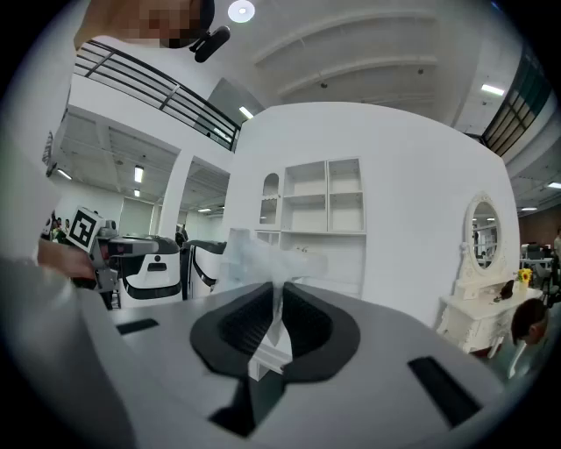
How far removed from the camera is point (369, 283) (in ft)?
2.614

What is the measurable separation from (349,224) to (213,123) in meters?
3.119

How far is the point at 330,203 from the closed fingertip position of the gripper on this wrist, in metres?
1.020

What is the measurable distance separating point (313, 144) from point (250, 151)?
1.198 meters

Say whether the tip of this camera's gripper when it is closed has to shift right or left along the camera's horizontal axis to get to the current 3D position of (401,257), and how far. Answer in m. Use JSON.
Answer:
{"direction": "right", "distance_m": 0.983}

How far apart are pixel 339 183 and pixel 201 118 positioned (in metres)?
2.936

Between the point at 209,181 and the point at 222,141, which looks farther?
the point at 209,181

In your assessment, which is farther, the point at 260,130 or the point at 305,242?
the point at 260,130

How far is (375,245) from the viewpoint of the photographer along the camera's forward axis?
84.9 cm

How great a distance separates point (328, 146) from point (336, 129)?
27.4cm

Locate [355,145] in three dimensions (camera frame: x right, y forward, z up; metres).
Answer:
(0.799, 1.186, 0.799)

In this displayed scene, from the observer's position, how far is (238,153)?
2.361 meters

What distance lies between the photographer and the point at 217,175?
281.7cm

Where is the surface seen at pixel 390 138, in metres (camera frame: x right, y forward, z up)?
(1.131, 0.993, 0.834)

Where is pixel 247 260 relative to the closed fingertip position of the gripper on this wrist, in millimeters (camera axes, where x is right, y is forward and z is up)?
(-24, 15, 15)

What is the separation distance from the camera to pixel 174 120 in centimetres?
143.0

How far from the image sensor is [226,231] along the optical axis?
209.9cm

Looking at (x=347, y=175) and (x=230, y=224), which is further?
(x=230, y=224)

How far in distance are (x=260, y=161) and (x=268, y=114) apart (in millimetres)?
1171

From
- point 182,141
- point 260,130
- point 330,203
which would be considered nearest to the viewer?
point 330,203

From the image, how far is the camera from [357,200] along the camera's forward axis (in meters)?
1.085

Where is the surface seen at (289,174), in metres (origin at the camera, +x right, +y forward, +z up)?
(0.100, 1.372, 0.486)

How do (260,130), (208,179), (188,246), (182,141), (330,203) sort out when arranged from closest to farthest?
1. (330,203)
2. (188,246)
3. (182,141)
4. (260,130)
5. (208,179)

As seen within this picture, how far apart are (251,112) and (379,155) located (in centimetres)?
400.9

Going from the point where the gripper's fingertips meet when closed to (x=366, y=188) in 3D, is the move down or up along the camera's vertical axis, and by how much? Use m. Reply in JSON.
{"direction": "up", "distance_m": 0.334}

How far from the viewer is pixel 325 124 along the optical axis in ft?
4.698

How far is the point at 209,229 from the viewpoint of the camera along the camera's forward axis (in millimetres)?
5820
